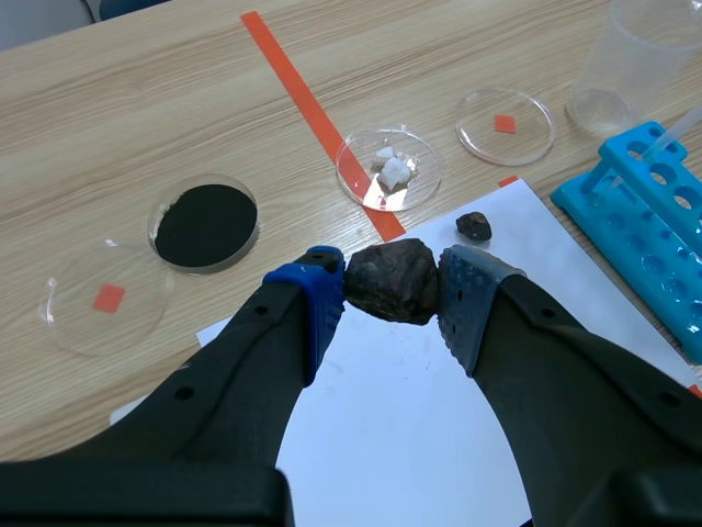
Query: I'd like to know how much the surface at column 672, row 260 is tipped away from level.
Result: 7 degrees
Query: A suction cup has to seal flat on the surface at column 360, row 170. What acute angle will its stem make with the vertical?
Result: 0 degrees
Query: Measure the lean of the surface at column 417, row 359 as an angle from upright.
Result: 90 degrees
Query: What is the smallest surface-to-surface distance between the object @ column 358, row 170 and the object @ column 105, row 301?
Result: 156 millimetres
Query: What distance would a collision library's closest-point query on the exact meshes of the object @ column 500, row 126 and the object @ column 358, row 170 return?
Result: 31 millimetres
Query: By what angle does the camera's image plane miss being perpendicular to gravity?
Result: 27 degrees
